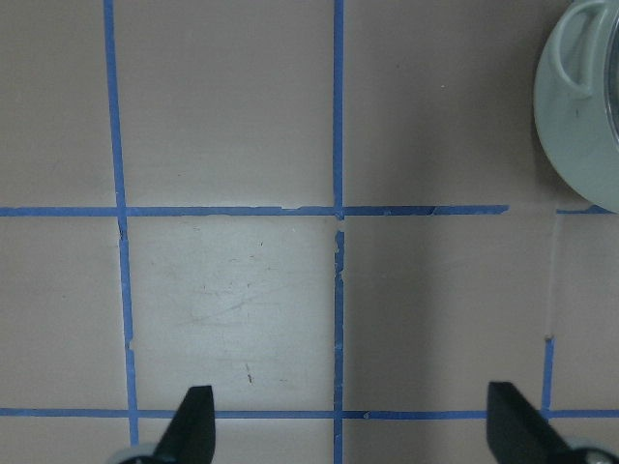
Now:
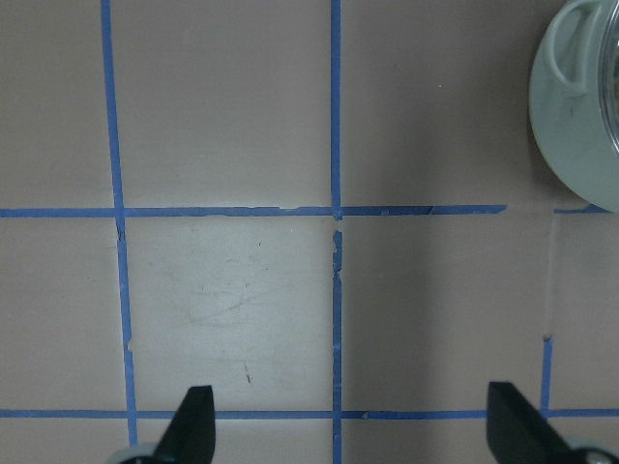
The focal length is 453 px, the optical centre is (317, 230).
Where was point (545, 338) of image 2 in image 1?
[547, 339]
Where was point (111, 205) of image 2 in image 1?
[113, 204]
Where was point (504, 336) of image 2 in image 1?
[506, 337]
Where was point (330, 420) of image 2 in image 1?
[331, 420]
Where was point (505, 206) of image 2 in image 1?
[507, 206]
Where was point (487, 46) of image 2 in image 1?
[491, 47]
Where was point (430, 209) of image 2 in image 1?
[433, 209]
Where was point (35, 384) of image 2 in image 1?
[36, 382]
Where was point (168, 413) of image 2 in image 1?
[169, 412]
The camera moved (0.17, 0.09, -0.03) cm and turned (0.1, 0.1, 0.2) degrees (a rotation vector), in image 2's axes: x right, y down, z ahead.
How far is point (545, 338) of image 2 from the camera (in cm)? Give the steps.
In image 1: (547, 339)
Lens distortion: small
Without the rotation = (547, 339) rotated by (-0.1, -0.1, -0.2) degrees = (546, 339)
Disparity in x = 546 − 545 = 1 px, too small to triangulate
Depth ≈ 50.6 cm
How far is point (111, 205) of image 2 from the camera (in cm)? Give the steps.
In image 1: (113, 204)
Lens distortion: small
Without the rotation = (113, 204) rotated by (-0.1, -0.1, -0.2) degrees = (112, 205)
Disparity in x = 112 − 111 = 1 px, too small to triangulate
Depth ≈ 48.5 cm
